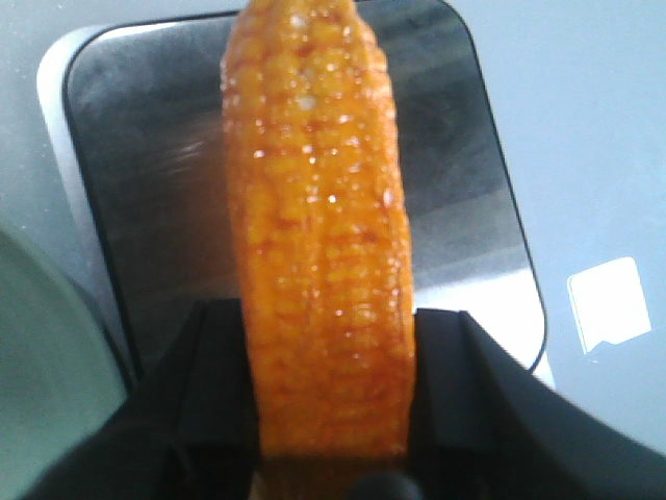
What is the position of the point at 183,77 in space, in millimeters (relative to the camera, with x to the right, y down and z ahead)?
(-43, -42, 146)

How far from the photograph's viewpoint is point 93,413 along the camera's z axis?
0.472 ft

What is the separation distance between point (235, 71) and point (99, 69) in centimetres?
6.6

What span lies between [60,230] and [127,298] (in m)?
0.045

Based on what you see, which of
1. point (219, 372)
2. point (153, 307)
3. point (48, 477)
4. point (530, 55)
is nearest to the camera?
point (48, 477)

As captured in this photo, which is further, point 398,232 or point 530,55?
point 530,55

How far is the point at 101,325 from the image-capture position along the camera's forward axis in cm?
14.2

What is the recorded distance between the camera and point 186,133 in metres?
0.145

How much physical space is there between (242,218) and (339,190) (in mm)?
18

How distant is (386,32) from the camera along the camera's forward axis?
17.2cm

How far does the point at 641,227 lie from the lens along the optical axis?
0.855ft

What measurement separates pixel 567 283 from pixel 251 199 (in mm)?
197

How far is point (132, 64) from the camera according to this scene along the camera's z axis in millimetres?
142

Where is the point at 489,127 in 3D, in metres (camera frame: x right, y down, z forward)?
(0.056, -0.036, 0.184)

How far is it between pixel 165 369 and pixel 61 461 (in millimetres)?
22

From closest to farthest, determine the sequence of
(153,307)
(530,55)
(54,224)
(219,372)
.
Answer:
(219,372)
(153,307)
(54,224)
(530,55)

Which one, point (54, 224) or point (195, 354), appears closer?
point (195, 354)

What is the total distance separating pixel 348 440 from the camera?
9.0 centimetres

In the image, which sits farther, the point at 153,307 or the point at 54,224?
the point at 54,224

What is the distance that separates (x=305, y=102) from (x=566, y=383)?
205 mm

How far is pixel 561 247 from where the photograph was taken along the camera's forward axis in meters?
0.241

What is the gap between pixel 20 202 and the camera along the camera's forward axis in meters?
0.159

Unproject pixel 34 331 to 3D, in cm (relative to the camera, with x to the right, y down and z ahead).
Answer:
(-8.5, 3.0, 14.6)
